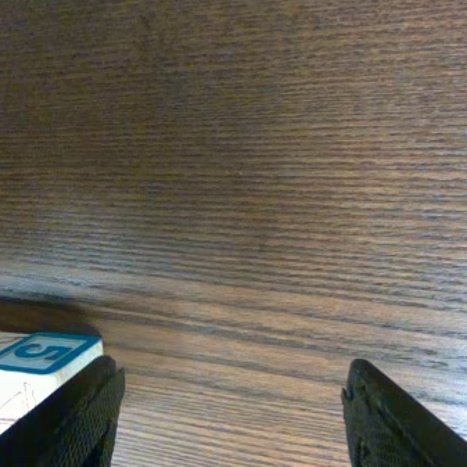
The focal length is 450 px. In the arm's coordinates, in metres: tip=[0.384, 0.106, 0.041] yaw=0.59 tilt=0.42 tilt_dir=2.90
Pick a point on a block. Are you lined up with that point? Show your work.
Block: at (20, 376)
Spot straight below the gripper: (276, 308)
Gap right in the image ≈ -0.074 m
Gap up in the image ≈ -0.020 m
Image right, in the arm's axes = (cos(yaw), sin(yaw)) = (cos(0.59), sin(0.59)) = (0.831, 0.556)
Image up, in the arm's axes = (-sin(yaw), cos(yaw)) = (-0.556, 0.831)
Move = gap right × image right + gap up × image up = -0.074 × (0.831, 0.556) + (-0.020) × (-0.556, 0.831) = (-0.050, -0.058) m
Target = tip + move = (0.384, 0.106) + (-0.050, -0.058) = (0.334, 0.048) m
Distance to move = √((-0.050)² + (-0.058)²) = 0.077 m
Lined up (within 0.02 m)? 0.077 ≥ 0.02, so no
